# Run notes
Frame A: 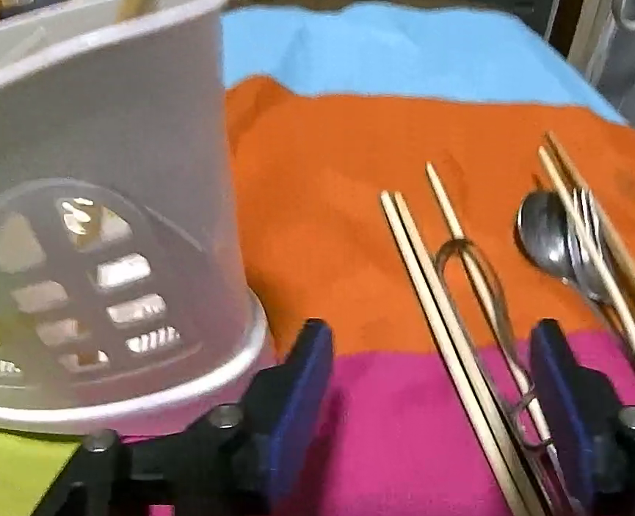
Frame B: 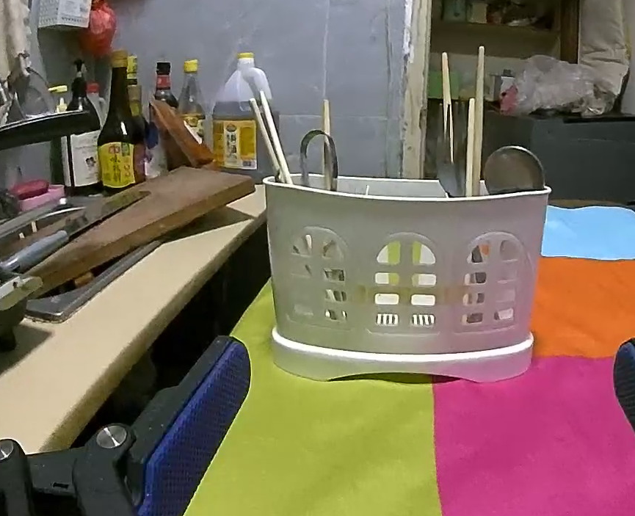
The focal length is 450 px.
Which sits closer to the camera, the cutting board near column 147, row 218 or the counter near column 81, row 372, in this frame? The counter.
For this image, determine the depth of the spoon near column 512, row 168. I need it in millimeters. 277 millimetres.
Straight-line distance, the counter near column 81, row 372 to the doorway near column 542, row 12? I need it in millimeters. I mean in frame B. 2306 millimetres.
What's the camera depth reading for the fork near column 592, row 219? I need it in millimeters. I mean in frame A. 199 millimetres.
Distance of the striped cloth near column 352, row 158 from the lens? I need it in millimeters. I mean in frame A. 248 millimetres.
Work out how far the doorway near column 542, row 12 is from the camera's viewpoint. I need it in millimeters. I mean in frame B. 1760 millimetres.
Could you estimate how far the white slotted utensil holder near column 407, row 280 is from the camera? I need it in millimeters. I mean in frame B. 265 millimetres.
